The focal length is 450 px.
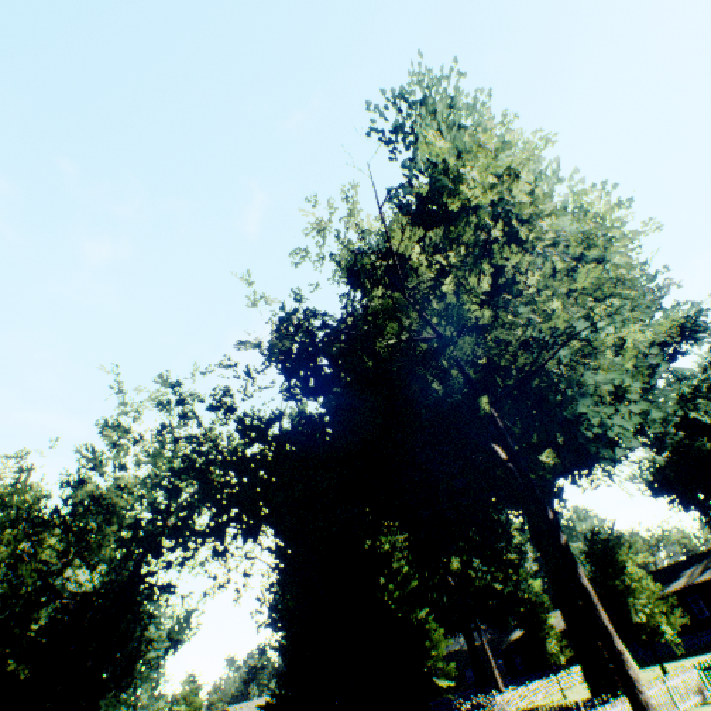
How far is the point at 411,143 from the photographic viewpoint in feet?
96.2

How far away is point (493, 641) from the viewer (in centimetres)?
7261

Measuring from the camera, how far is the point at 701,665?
19.0 metres

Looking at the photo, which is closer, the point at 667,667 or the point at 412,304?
the point at 412,304

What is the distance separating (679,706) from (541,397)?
43.3 feet

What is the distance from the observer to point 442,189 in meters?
23.9

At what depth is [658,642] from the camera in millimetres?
39494

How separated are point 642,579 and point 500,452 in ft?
43.3

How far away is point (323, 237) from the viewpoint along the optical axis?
16744mm

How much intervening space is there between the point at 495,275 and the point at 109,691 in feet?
167

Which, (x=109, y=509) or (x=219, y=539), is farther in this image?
(x=109, y=509)

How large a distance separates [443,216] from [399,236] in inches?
315

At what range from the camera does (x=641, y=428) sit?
81.6 ft

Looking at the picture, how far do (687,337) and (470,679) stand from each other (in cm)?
7034

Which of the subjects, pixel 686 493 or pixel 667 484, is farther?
pixel 667 484

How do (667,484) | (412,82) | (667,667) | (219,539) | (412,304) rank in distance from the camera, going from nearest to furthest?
(412,304), (219,539), (412,82), (667,667), (667,484)

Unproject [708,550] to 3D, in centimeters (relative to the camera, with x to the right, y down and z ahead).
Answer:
(3332, 1824, 4027)

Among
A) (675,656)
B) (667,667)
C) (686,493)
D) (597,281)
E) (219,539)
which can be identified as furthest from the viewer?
(686,493)

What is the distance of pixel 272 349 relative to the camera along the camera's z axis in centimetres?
1895

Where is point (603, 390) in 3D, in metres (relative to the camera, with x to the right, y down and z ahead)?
(10.41, 1.39, 18.20)

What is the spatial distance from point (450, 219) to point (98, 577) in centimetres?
4147

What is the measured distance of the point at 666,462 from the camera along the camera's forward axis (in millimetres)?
50608

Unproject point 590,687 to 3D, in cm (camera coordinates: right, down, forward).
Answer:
(1331, 1864, 2463)
